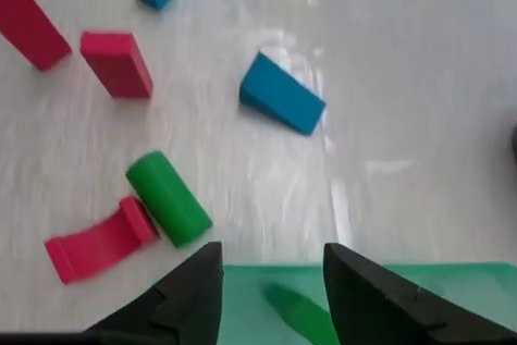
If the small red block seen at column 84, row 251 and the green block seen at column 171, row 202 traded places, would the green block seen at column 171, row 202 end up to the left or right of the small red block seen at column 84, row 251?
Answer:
left
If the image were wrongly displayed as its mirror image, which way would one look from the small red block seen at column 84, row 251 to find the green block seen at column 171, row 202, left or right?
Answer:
left
